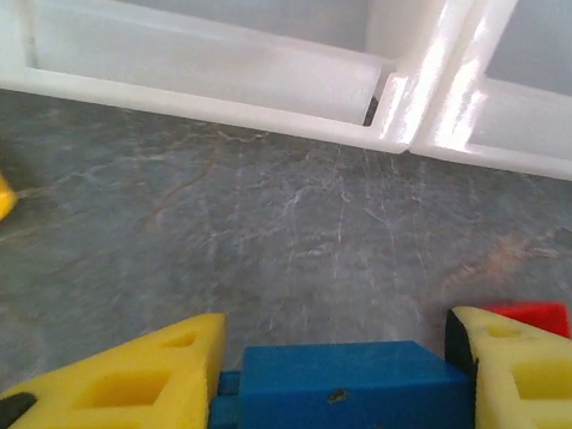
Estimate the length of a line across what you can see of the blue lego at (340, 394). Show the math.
Actual span ≈ 4.4 cm
Edges: (221, 394), (472, 394)
Span in the image = 472 - 221 = 251 px
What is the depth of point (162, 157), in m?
0.15
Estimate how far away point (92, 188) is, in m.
0.15
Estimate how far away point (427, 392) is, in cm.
7.5
